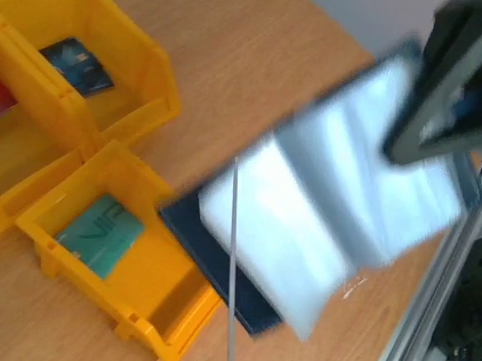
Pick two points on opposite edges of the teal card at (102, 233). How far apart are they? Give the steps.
True size ≈ 5.7 cm
Opposite edges: (80, 215), (124, 252)
Size in the image = √((124 − 80)² + (252 − 215)²) = 57 px
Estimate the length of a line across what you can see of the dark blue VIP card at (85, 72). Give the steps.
True size ≈ 7.6 cm
Opposite edges: (57, 42), (101, 90)
Size in the image = √((101 − 57)² + (90 − 42)²) = 65 px
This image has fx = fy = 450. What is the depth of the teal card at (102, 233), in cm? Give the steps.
Depth = focal length × true size / size in the image = 450 × 5.7 / 57 = 45.0 cm
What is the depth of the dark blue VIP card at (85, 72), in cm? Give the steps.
Depth = focal length × true size / size in the image = 450 × 7.6 / 65 = 52.6 cm
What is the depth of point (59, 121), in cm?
42.8
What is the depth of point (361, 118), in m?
0.219
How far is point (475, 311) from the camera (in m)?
0.567
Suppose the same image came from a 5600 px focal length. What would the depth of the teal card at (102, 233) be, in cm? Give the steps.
Depth = focal length × true size / size in the image = 5600 × 5.7 / 57 = 560.0 cm
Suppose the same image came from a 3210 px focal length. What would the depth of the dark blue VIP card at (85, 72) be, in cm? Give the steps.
Depth = focal length × true size / size in the image = 3210 × 7.6 / 65 = 375.3 cm
